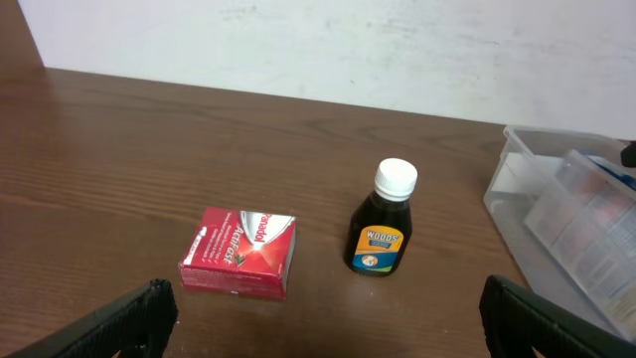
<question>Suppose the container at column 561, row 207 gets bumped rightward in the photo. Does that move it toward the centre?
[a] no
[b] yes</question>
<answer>a</answer>
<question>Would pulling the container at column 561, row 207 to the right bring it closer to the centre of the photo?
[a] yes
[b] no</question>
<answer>b</answer>
